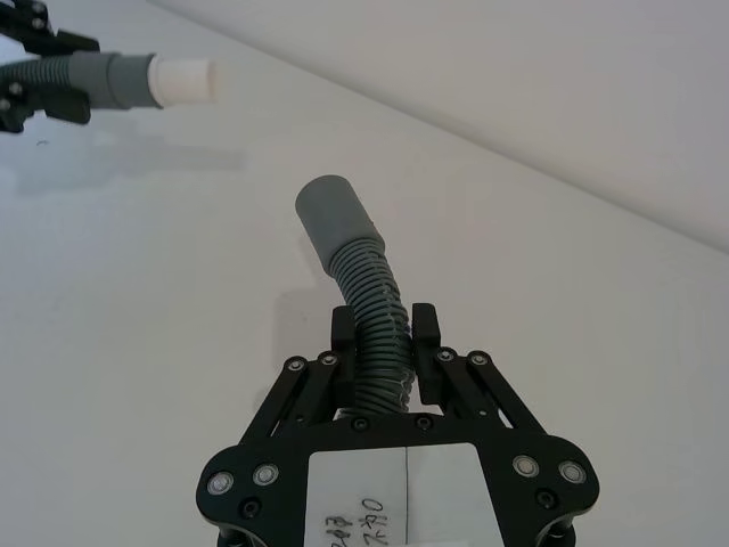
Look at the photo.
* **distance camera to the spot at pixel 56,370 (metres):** 0.224
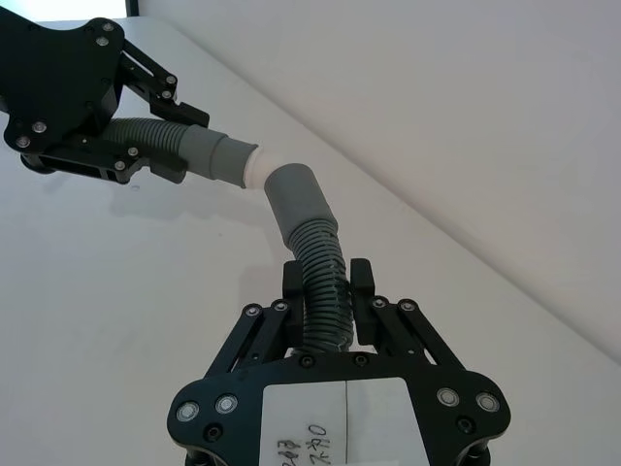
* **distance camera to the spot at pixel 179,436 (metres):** 0.098
